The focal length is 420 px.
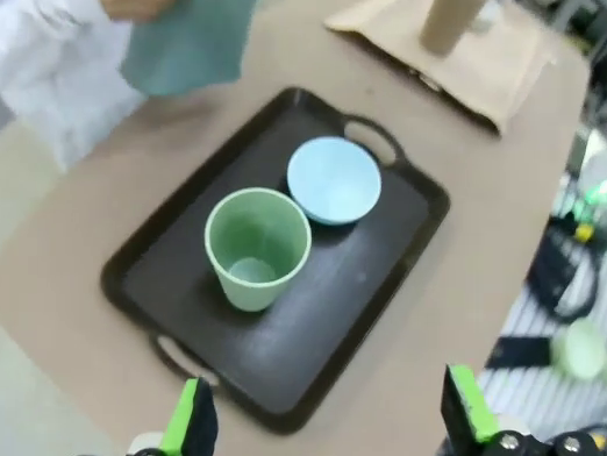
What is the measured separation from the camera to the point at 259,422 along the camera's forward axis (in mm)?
416

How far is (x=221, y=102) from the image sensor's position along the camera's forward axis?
0.595m

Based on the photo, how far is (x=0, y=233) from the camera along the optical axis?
1.320m

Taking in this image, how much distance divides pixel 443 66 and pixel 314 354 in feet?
1.780

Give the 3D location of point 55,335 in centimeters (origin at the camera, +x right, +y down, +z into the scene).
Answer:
(-29.7, 12.6, 43.4)

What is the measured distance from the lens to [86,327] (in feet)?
1.460

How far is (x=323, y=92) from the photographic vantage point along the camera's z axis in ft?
2.075

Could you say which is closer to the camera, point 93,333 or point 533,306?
point 93,333

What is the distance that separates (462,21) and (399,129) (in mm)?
222

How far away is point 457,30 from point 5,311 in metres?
0.796

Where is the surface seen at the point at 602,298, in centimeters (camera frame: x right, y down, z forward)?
(64.3, 14.4, 73.9)

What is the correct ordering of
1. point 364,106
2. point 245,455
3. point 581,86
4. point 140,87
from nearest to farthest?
1. point 245,455
2. point 140,87
3. point 364,106
4. point 581,86

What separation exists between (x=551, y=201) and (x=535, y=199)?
0.123 feet

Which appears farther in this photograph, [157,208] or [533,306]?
[533,306]

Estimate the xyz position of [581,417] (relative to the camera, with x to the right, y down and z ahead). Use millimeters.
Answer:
(540, 358, 632)

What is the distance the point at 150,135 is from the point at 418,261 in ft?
1.325

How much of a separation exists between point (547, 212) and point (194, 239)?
54.5 cm

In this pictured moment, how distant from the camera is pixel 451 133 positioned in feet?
2.112

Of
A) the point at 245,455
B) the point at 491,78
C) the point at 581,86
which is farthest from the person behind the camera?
the point at 581,86

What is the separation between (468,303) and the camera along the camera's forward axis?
1.744 feet

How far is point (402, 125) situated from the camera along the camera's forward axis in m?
0.632

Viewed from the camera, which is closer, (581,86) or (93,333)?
(93,333)

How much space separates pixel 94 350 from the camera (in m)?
0.436
